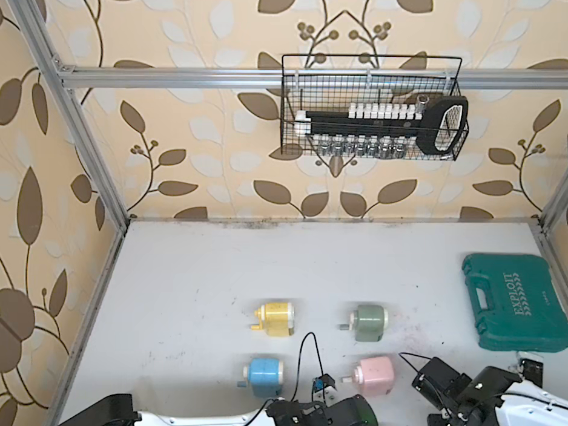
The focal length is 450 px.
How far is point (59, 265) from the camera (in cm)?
99.6
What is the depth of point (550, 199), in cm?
119.8
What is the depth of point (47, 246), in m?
0.926
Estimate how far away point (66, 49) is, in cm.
90.5
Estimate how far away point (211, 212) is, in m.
1.245
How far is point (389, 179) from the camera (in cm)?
116.5
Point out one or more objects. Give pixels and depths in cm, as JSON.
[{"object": "black socket holder rail", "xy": [438, 121], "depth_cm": 84.4}]
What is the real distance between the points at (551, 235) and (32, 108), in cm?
131.7
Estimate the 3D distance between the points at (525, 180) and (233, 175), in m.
0.756
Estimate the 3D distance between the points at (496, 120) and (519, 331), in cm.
48.1
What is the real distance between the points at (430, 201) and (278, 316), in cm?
55.5
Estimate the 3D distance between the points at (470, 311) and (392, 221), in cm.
33.5
